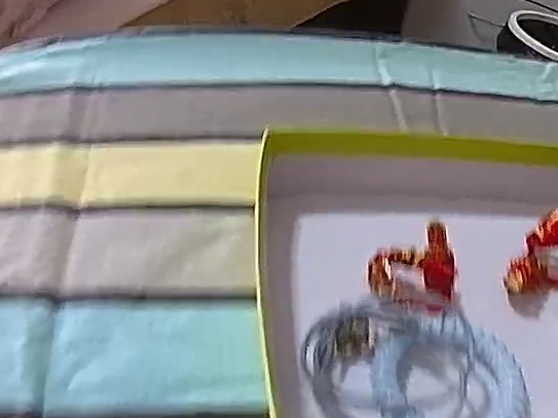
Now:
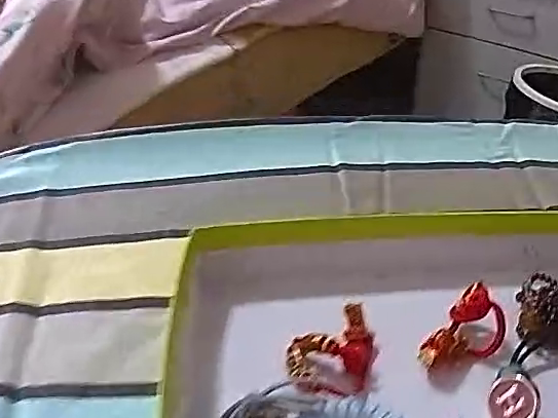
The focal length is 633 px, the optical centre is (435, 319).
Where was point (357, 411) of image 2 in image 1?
[450, 330]
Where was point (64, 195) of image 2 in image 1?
[93, 92]
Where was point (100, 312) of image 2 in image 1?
[149, 215]
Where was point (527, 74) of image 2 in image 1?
[522, 20]
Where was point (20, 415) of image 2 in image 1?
[64, 325]
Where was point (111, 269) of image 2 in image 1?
[158, 170]
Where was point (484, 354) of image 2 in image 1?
out of view
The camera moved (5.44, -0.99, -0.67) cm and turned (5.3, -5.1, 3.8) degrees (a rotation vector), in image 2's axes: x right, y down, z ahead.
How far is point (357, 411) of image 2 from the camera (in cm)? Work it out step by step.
In image 1: (450, 330)
Lens distortion: small
Corrected for the turn = (450, 330) rotated by (-5.3, 5.1, -3.8) degrees = (510, 386)
Disparity in x = 510 - 357 = 153 px
Pixels from centre = 510 - 435 = 75 px
Depth = (focal length · move right - pixels from centre · move ahead) / disparity = (633 · 5.44 - 75 · (-0.67)) / 153 = (3443.52 - (-50.25)) / 153 = 3493.77 / 153 = 22.8 cm
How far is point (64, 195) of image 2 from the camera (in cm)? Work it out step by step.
In image 1: (93, 92)
Lens distortion: too large to triangulate
Estimated depth ≈ 31.9 cm
